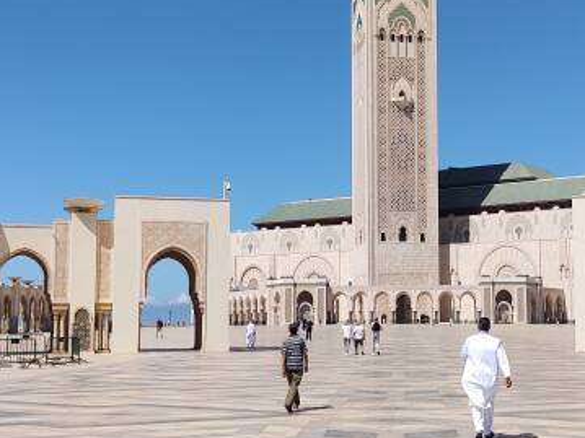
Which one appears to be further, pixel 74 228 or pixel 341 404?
pixel 74 228

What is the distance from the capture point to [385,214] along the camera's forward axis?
6603cm

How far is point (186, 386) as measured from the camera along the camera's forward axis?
596 inches

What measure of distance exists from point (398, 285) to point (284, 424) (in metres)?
55.3

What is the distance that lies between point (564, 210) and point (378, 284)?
14.1 m

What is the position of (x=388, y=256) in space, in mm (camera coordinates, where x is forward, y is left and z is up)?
(65586, -6413, -2488)

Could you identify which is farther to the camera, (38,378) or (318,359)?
(318,359)

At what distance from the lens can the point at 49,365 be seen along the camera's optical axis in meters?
21.8

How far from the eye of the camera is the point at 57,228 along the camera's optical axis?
2702 centimetres

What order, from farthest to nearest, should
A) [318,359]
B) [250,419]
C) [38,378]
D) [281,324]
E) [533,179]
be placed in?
[533,179] > [281,324] > [318,359] > [38,378] > [250,419]

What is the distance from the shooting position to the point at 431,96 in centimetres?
6556

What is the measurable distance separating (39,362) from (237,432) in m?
13.7

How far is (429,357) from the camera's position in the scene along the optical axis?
2406 cm

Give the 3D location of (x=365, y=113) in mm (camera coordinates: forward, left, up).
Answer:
(65624, -4897, 7031)

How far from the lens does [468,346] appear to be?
27.2ft

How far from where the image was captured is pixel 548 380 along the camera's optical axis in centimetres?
1599

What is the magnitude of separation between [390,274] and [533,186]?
13681 millimetres

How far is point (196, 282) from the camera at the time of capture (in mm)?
27543

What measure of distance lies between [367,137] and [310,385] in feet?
168

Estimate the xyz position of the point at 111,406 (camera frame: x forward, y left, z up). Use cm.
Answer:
(1193, 213, -222)

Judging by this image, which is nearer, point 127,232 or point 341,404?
point 341,404

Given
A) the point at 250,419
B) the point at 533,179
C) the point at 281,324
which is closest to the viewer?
the point at 250,419

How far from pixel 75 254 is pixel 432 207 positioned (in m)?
42.6
